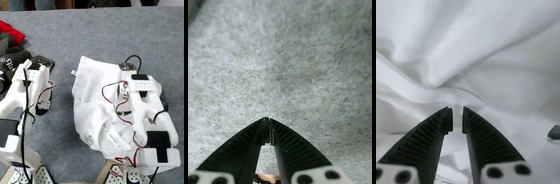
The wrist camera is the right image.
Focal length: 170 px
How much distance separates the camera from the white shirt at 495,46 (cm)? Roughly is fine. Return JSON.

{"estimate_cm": 10}

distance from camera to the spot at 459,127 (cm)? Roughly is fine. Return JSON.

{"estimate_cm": 14}

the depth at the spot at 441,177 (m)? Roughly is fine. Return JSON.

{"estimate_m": 0.18}

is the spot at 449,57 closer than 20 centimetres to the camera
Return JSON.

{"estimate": true}

